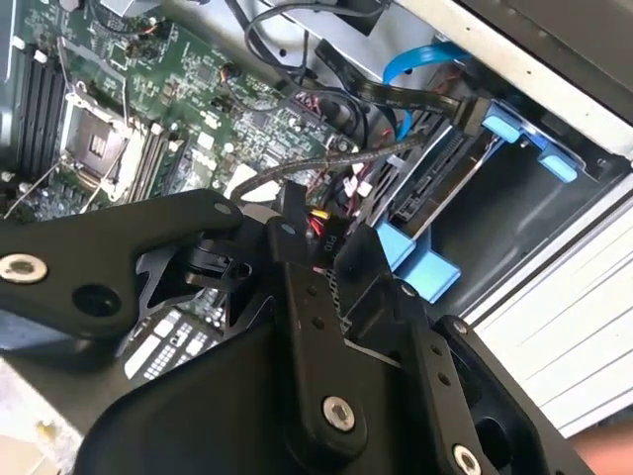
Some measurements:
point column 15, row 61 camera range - 0.359 m
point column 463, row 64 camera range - 0.174 m
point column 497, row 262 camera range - 0.210 m
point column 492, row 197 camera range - 0.264 m
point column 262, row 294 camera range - 0.101 m
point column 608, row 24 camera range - 0.132 m
